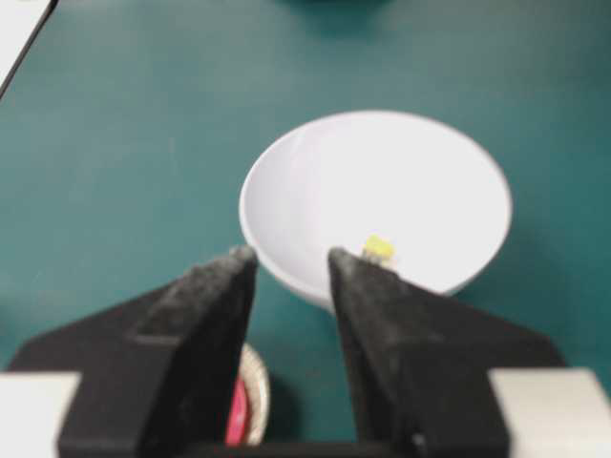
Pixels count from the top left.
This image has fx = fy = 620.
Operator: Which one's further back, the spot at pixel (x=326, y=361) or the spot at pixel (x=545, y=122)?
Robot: spot at pixel (x=545, y=122)
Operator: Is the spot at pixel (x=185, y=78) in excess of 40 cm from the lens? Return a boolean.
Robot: True
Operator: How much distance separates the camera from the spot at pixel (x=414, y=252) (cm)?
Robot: 39.9
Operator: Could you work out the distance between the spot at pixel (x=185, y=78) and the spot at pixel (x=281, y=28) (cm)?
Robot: 11.4
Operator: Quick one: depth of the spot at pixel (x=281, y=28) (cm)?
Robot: 60.1
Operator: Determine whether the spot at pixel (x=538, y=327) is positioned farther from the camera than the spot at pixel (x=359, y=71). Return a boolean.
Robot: False
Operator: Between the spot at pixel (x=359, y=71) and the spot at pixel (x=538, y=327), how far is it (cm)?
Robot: 28.4
